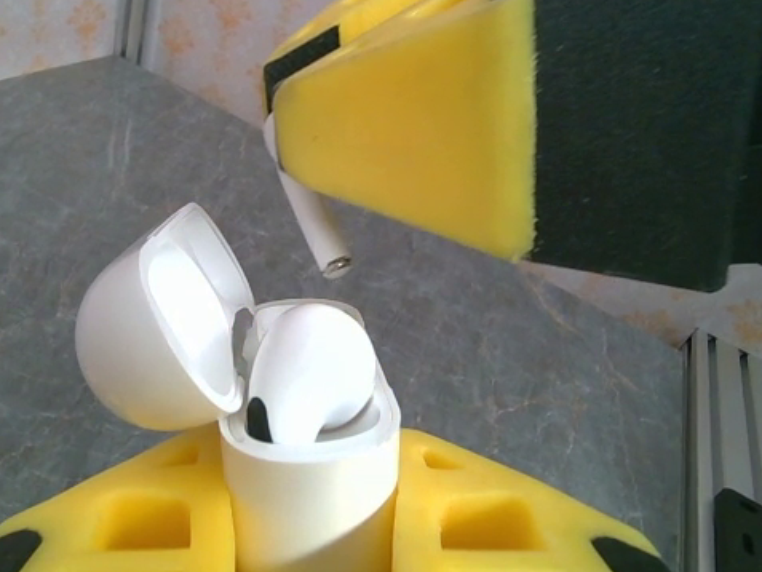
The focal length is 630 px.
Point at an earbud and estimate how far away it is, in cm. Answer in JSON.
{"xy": [315, 366], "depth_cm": 7.0}
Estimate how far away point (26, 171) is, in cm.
52.9
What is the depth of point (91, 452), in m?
0.340
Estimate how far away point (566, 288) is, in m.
0.663
